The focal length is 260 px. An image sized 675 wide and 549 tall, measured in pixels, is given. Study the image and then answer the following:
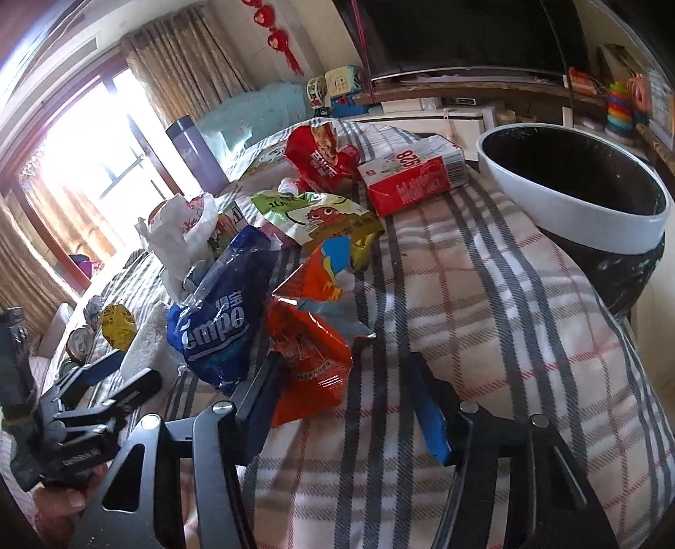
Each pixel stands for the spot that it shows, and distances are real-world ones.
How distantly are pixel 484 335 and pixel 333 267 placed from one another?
0.080 metres

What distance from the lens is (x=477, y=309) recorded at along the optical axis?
0.402 ft

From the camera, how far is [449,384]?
0.286 ft

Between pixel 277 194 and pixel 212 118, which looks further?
pixel 212 118

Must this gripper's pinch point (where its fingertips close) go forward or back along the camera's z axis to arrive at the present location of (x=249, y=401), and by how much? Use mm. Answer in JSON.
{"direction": "back", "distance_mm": 50}

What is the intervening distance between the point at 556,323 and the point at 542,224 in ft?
0.236

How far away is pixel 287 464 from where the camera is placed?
0.353 feet

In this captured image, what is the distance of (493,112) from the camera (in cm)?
77.7

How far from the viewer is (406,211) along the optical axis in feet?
0.661

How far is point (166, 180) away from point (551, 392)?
8.942 feet

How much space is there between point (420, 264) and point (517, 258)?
62mm

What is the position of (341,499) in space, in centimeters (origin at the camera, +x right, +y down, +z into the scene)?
(0.0, 9.5, 8.9)

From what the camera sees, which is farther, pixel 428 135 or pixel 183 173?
pixel 183 173

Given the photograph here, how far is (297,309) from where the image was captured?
0.103m

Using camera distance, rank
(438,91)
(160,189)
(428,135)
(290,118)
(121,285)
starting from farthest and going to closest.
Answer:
(160,189), (290,118), (428,135), (438,91), (121,285)

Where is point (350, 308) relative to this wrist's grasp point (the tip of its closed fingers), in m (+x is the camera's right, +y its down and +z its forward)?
(0.004, -0.025, 0.030)

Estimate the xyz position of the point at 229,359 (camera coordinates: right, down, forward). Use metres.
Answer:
(-0.068, 0.042, 0.141)

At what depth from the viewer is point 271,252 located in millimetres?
176

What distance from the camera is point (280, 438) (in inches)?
4.65

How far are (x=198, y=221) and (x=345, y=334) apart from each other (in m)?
0.182

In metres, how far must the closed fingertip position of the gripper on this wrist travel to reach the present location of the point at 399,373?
0.028

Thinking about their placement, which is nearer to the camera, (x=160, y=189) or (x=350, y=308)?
(x=350, y=308)

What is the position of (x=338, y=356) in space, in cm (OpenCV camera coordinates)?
(-0.2, 2.9, 10.8)

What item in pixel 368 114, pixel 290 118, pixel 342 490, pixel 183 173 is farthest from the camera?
pixel 183 173

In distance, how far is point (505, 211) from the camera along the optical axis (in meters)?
0.145

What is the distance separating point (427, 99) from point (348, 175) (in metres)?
1.160

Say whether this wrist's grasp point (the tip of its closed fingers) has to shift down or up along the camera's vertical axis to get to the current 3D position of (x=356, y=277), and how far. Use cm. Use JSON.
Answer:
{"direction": "up", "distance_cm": 4.4}
